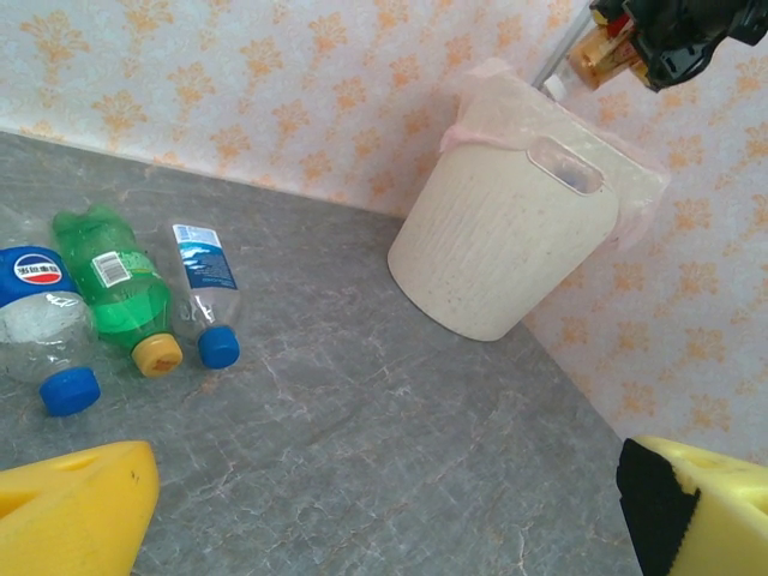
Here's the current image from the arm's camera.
**Would nudging the green bottle located at (x=118, y=281) a little to the left in the camera's view make the gap between the green bottle located at (x=118, y=281) and the gripper smaller or larger?
(A) larger
(B) smaller**
A

**If the photo were a map with north at the top, would the blue cap located at (x=70, y=390) be south of the green bottle located at (x=118, y=281)?
(A) no
(B) yes**
B

**Would the blue-capped bottle located at (x=46, y=323) be on the left or right hand side of a person looking over the camera's shoulder?
(A) left
(B) right**
A

